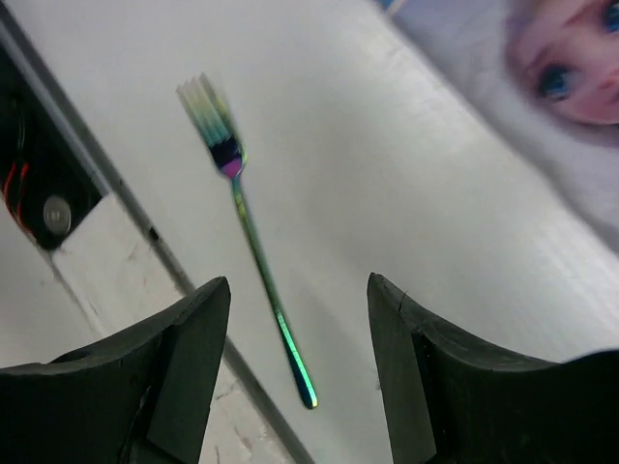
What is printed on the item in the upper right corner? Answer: It shows part of a cartoon-like face with big blue eyes.
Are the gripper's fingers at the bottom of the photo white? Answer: No, they're black.
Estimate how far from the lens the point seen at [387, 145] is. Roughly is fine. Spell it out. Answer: eight inches
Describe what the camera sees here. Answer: A shiny, multicoloured fork lies on a pale surface, with two dark gripper fingers reaching in from the bottom of the view. A blurry printed cartoon face with blue eyes is partly visible at the upper right. A grey strip runs along the left side, with a dark area containing red wires beyond it.
